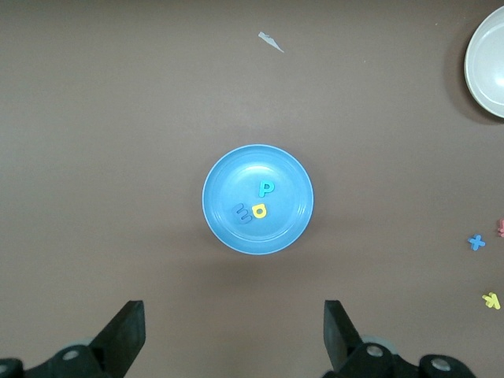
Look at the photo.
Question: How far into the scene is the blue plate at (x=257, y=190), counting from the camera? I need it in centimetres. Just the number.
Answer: 55.8

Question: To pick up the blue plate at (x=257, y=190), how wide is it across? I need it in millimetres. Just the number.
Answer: 196

